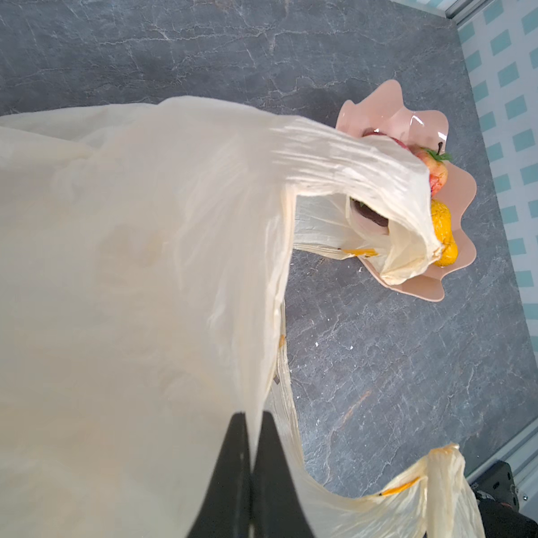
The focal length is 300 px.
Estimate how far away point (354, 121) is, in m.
0.372
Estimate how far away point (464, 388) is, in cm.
46.3
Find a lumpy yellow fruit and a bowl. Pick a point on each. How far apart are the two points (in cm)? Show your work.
Lumpy yellow fruit: pixel (442, 225), depth ≈ 36.9 cm
Bowl: pixel (379, 114), depth ≈ 39.1 cm
Difference in the image plane ≈ 15.3 cm
Depth difference = 39.1 − 36.9 = 2.2 cm
Straight-line distance = √(difference in the image plane² + depth difference²) = √(15.3² + 2.2²) = 15.5 cm
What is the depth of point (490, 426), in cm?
47.9
